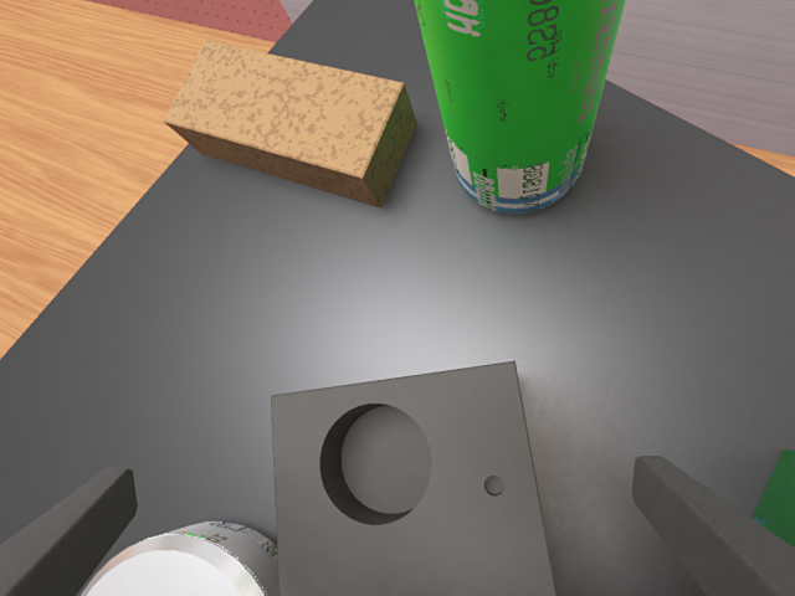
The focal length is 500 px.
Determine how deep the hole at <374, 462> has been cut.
About 0.8 inches.
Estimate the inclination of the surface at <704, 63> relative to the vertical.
About 0 degrees.
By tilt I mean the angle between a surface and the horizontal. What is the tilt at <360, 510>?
About 89 degrees.
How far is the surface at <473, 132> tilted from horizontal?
About 90 degrees.
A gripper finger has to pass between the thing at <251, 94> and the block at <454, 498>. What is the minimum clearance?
About 3.1 inches.
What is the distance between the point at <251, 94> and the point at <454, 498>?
About 7.1 inches.
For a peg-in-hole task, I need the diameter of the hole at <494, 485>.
About 0.2 inches.
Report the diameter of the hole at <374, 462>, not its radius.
About 1.4 inches.
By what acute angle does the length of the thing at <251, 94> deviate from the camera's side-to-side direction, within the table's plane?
About 23 degrees.
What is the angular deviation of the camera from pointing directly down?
About 19 degrees.
